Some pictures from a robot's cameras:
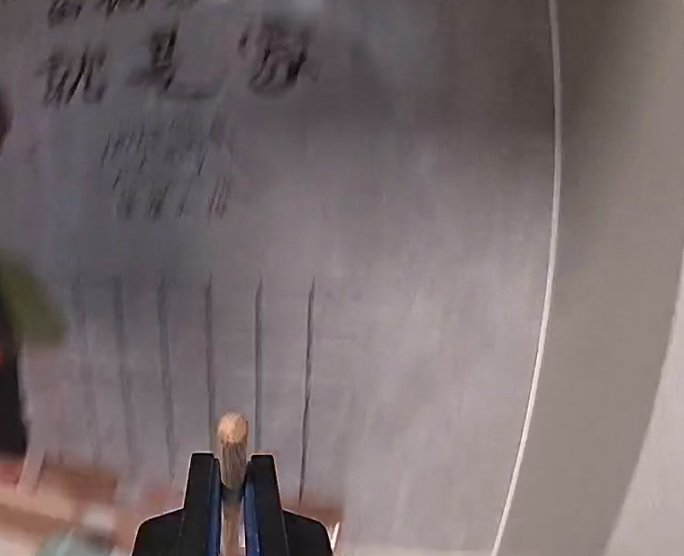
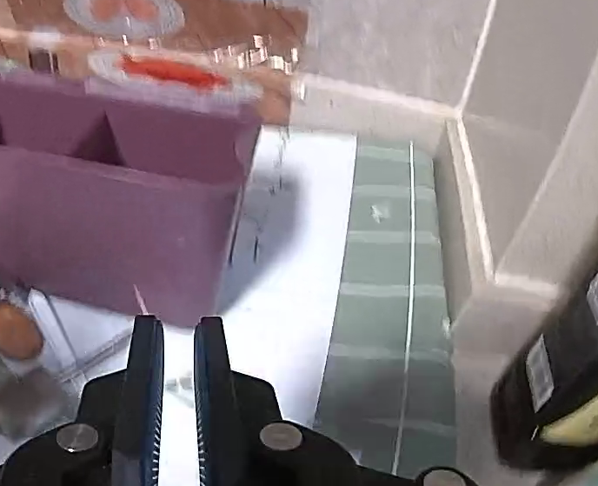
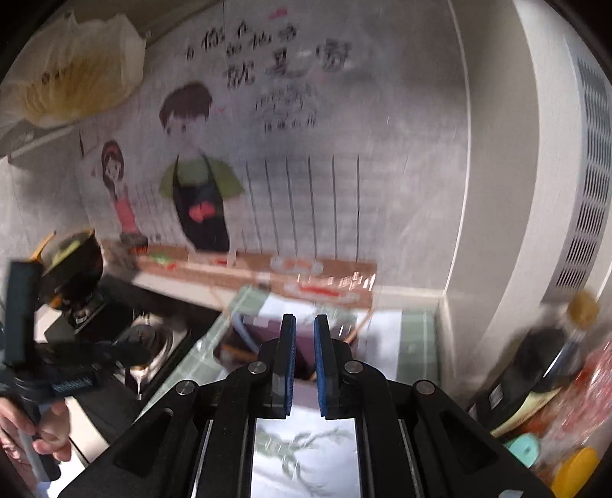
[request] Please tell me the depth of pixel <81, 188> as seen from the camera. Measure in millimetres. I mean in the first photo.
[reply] about 419 mm
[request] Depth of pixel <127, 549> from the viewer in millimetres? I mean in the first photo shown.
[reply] about 485 mm
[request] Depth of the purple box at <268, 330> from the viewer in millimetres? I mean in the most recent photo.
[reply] about 339 mm
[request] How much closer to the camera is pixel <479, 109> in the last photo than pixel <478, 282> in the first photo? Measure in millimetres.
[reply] 206 mm
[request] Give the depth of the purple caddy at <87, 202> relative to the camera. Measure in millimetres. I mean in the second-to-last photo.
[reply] about 251 mm
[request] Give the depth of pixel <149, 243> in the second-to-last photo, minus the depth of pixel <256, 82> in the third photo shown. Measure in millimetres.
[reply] -51 mm
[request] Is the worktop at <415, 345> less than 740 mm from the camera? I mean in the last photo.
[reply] yes
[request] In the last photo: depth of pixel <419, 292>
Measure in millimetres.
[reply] about 433 mm
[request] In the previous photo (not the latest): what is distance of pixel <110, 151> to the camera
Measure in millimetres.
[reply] about 308 mm
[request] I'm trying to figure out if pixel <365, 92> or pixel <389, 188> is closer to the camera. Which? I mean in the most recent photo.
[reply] pixel <365, 92>
